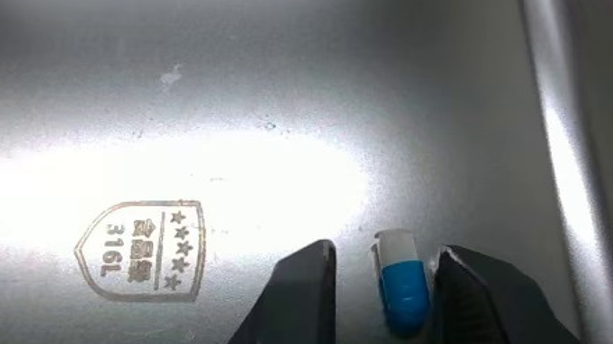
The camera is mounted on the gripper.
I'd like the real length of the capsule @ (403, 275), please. 0.8 inches
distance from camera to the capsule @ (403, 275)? 3.9 inches
